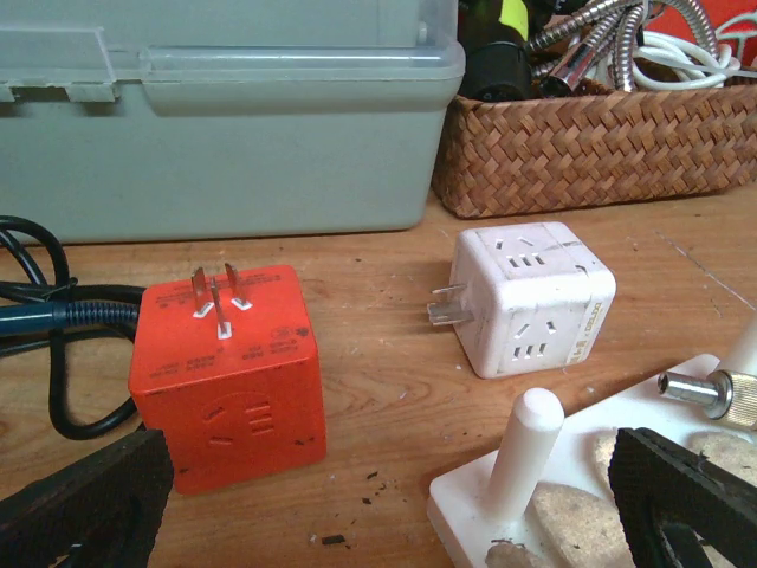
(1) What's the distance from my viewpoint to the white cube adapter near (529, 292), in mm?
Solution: Measured from the camera, the white cube adapter near (529, 292) is 192 mm away.
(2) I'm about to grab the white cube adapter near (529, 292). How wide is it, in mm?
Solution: Side to side, the width of the white cube adapter near (529, 292) is about 85 mm.
